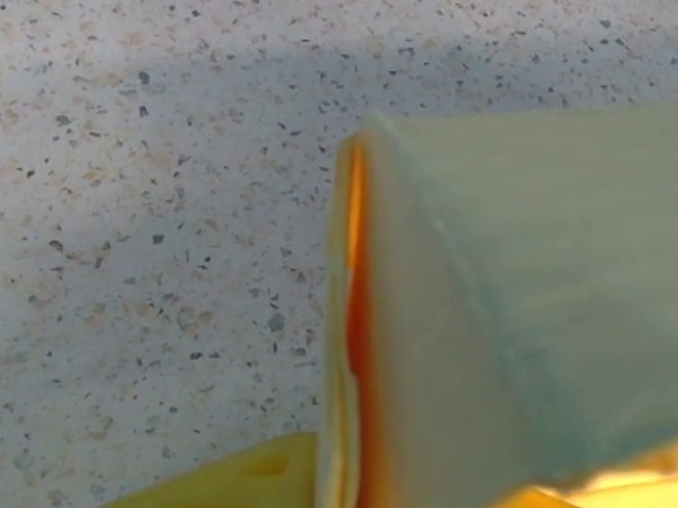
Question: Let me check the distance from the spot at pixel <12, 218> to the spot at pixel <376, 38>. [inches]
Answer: 5.0 in.

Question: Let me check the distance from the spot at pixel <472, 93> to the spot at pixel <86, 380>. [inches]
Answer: 5.8 in.

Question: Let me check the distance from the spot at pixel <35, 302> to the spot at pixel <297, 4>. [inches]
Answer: 4.9 in.

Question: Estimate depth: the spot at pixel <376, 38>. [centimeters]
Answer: 21.3 cm.

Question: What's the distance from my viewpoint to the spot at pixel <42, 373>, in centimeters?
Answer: 15.4 cm.

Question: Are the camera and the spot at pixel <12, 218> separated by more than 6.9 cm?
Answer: Yes.

